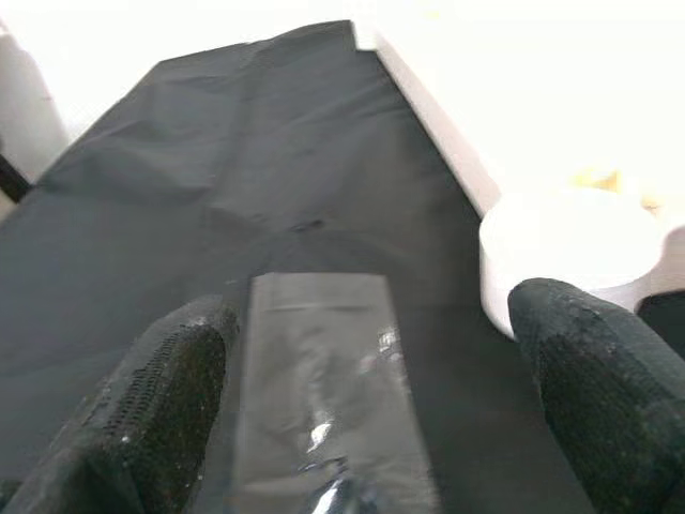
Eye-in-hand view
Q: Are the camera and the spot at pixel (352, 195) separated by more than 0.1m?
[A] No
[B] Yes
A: [B]
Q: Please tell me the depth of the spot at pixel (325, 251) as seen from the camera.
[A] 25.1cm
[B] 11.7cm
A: [A]
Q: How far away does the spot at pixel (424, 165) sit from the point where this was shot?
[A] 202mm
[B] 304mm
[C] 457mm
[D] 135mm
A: [B]
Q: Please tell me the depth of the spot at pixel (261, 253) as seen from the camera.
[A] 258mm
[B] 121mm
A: [A]
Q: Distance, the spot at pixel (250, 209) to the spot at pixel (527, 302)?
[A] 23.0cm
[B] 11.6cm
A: [A]
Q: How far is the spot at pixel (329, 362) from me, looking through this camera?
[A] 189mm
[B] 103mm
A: [A]
